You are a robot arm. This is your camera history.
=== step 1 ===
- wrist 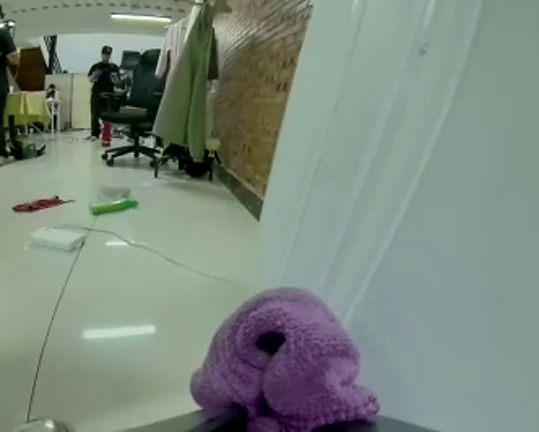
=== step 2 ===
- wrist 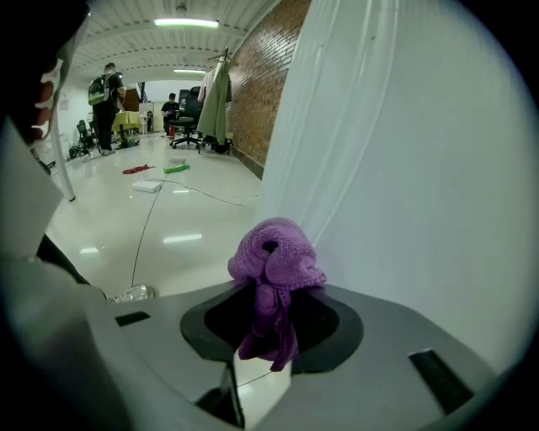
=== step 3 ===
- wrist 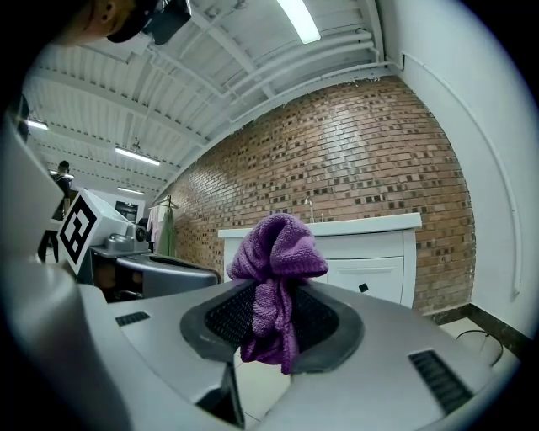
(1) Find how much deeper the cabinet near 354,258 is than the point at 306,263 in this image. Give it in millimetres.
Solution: 326mm
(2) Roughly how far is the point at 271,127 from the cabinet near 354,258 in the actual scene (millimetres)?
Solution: 1629mm
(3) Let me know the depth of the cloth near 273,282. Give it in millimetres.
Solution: 100mm
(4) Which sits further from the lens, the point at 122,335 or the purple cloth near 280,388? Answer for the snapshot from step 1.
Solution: The point at 122,335
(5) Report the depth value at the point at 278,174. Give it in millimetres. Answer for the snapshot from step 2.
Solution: 120mm
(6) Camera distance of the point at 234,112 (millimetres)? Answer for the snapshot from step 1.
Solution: 1875mm
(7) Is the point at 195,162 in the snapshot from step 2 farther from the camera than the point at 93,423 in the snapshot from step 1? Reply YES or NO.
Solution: YES
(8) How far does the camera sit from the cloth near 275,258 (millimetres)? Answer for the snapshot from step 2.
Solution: 93mm
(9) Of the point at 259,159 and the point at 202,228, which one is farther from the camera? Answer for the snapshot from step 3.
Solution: The point at 202,228
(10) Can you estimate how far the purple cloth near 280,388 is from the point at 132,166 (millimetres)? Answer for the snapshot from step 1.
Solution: 2476mm
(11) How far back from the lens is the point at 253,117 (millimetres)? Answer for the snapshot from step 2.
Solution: 1158mm
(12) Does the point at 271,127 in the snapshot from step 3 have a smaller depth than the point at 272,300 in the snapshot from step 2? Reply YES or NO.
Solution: NO
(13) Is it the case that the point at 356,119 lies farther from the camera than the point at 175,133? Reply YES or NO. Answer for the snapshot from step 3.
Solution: NO
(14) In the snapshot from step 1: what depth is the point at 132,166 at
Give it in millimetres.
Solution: 2146mm
